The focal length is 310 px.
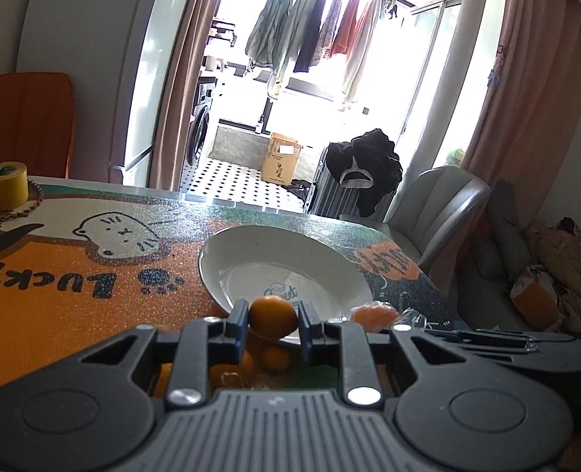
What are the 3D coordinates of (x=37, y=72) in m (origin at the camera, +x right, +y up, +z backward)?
(-0.788, 0.520, -0.602)

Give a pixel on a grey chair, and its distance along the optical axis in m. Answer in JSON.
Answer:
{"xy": [439, 210], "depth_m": 1.337}

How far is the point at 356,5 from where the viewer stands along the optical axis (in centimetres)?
190.3

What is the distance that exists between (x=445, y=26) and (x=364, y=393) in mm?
2175

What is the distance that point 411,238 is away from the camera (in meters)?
1.48

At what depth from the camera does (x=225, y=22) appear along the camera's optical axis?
89.56 inches

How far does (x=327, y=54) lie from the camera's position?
206.5 cm

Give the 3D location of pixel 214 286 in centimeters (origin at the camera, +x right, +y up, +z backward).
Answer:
(-7.5, -5.1, -29.4)

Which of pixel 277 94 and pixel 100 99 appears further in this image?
pixel 277 94

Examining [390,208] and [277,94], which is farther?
[277,94]

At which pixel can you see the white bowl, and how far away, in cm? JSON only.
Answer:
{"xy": [238, 256], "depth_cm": 37.5}

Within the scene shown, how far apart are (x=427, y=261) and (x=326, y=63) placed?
1889 mm

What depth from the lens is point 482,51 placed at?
1.22m

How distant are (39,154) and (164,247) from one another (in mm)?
686

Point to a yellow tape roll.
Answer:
(5,186)

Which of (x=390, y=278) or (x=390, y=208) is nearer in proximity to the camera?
(x=390, y=278)

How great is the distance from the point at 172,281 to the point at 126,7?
2.833 feet

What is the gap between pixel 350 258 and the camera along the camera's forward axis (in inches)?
19.57

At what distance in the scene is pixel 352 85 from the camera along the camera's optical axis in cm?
212.2

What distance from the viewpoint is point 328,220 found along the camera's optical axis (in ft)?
2.00
